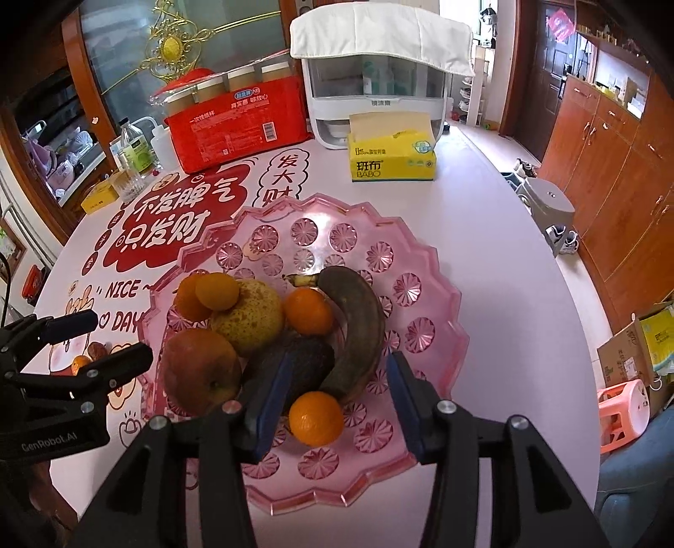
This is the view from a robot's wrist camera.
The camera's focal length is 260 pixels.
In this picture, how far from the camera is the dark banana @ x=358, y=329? 7.8 in
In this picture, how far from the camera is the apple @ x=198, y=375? 5.7 in
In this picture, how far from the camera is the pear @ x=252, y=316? 7.7 in
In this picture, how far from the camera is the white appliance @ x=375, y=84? 12.8 in
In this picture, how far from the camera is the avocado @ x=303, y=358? 7.2 in
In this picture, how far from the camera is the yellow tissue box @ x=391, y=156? 13.0 in
